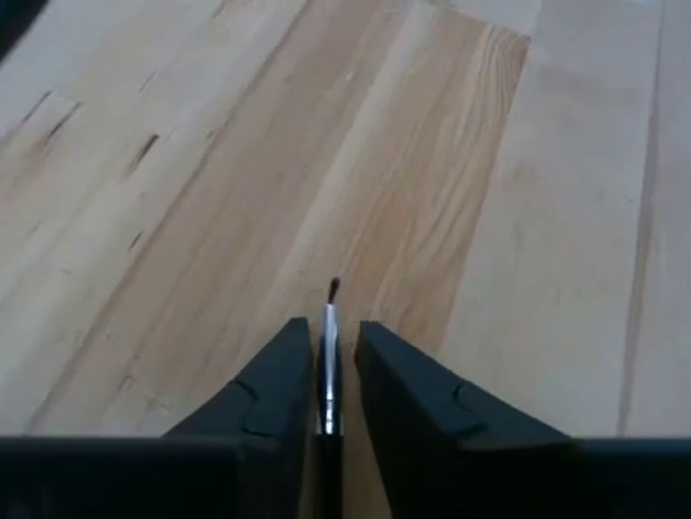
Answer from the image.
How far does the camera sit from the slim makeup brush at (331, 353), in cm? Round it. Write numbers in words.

eight centimetres

